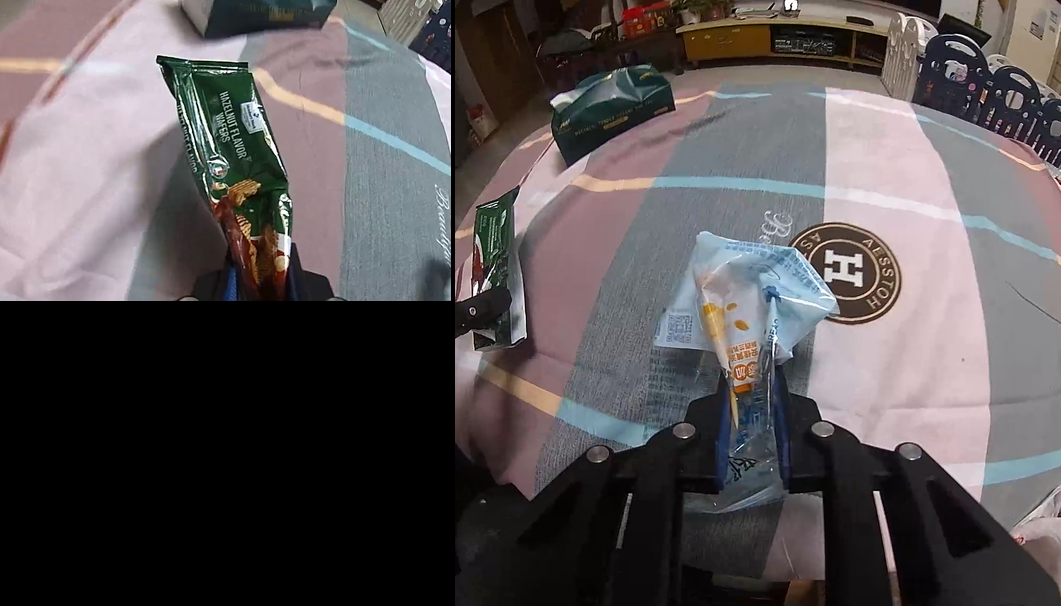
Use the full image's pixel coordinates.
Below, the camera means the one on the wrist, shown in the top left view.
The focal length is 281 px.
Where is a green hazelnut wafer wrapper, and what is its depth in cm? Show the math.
Position in the image: (226, 135)
Opposite edges: (208, 204), (287, 178)
Size in the image = √((287 - 208)² + (204 - 178)²) = 83 px
Real size ≈ 3.5 cm
Depth = focal length × real size / size in the image = 281 × 3.5 / 83 = 11.8 cm
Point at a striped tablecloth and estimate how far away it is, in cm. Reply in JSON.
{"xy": [44, 172], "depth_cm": 14.2}
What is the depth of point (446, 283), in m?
0.191
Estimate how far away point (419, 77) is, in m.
0.347
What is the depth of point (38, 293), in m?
0.094
